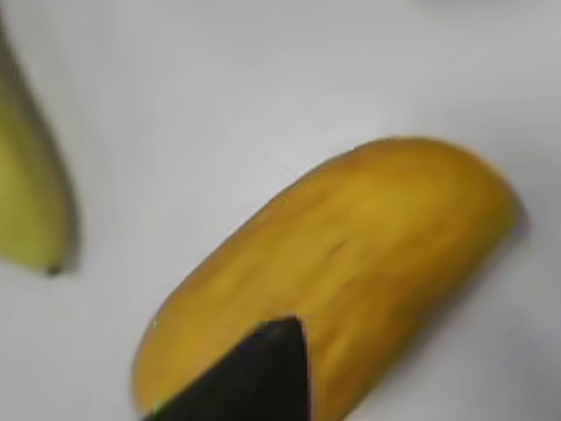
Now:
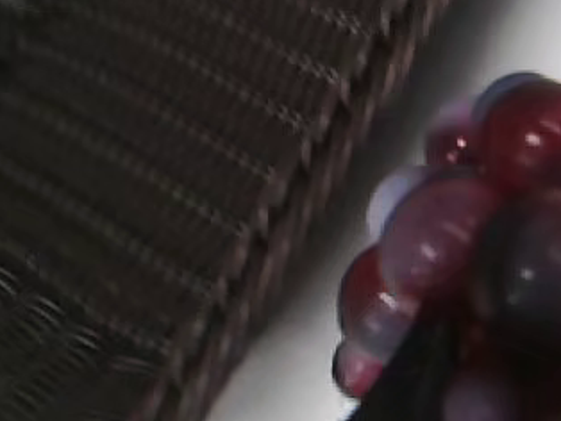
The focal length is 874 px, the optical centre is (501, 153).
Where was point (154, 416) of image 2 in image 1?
out of view
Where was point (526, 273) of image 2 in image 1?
moved
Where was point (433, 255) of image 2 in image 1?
moved
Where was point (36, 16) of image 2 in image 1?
out of view
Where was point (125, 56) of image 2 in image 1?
out of view
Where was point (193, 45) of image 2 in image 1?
out of view
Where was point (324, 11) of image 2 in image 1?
out of view
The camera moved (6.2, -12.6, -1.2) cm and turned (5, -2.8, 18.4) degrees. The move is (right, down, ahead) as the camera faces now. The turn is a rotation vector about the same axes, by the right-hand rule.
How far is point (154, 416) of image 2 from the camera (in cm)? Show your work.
Match in image 1: out of view, so can't triangulate
Depth ≈ 23.5 cm
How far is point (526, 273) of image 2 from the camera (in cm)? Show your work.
Match in image 1: it moved, so can't triangulate
Depth ≈ 10.2 cm
